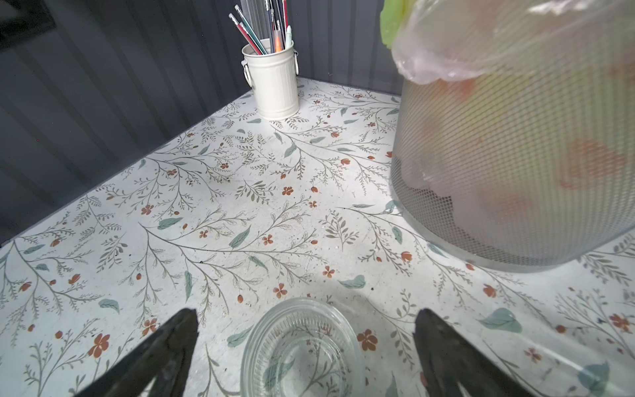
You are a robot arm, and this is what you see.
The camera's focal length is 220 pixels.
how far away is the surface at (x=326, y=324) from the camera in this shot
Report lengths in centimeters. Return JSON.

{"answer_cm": 20.8}

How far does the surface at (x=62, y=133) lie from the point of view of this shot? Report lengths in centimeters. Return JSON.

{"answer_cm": 36.4}

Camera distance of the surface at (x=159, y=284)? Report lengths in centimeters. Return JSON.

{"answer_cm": 25.2}

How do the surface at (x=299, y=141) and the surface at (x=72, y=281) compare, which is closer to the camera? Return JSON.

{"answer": "surface at (x=72, y=281)"}

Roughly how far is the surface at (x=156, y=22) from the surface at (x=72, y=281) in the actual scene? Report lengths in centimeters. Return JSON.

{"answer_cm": 42.4}

